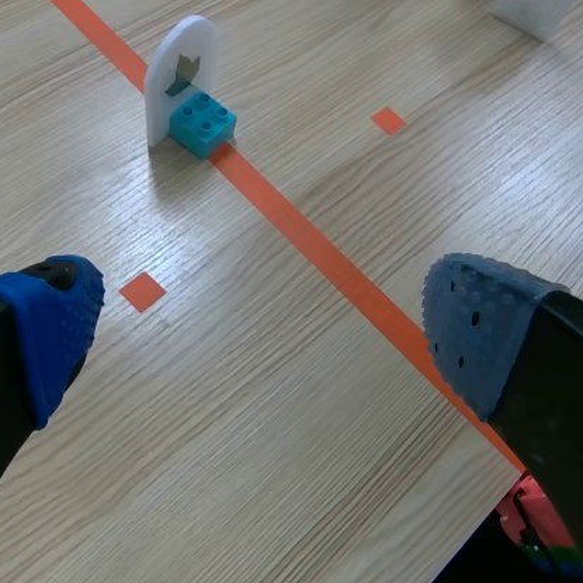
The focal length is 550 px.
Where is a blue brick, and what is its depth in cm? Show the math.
Pixel: (204, 125)
Opposite edges: (178, 107), (223, 141)
Span in the image = √((223 − 178)² + (141 − 107)²) = 56 px
Real span ≈ 3.6 cm
Distance from the camera = focal length × real span / span in the image = 550 × 3.6 / 56 = 35.4 cm
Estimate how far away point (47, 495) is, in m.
0.271
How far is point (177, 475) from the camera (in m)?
0.278
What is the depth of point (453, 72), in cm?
41.6
